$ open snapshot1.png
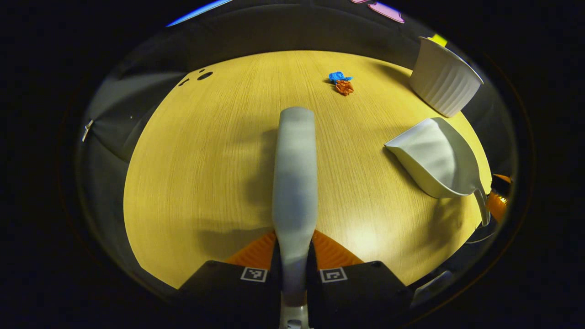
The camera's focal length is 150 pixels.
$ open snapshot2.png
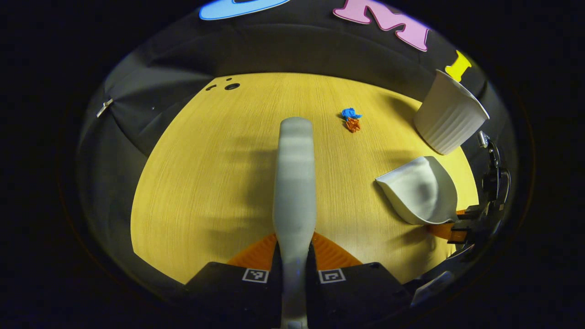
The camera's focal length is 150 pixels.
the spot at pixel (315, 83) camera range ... 15.1 in.
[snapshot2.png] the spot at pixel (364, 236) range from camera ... 7.0 in.
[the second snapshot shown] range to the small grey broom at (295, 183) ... 4.6 in.
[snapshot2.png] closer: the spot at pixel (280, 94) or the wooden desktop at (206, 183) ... The wooden desktop at (206, 183).
